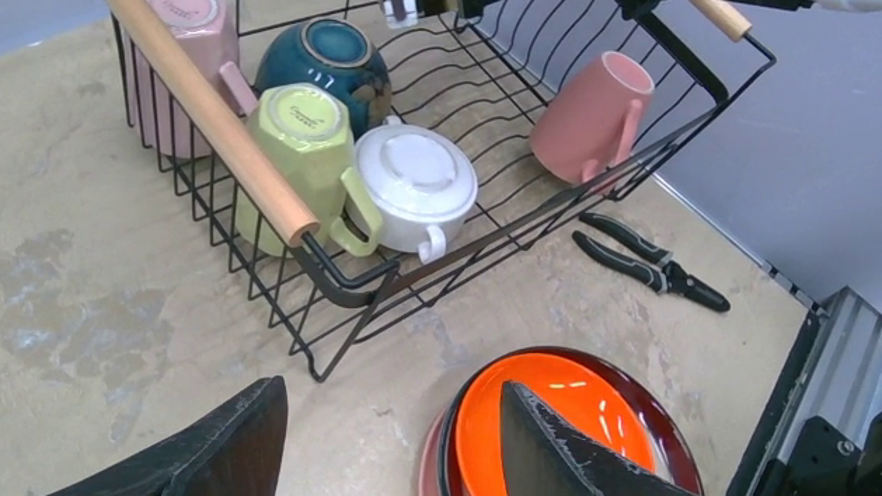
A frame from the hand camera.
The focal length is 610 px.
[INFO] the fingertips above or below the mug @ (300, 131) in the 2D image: below
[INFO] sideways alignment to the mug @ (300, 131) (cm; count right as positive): -7.0
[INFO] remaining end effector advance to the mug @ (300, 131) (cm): 25.5
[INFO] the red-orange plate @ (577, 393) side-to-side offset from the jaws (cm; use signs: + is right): 12.5
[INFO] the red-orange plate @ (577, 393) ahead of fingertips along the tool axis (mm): 169
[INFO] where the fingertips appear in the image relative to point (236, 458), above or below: above
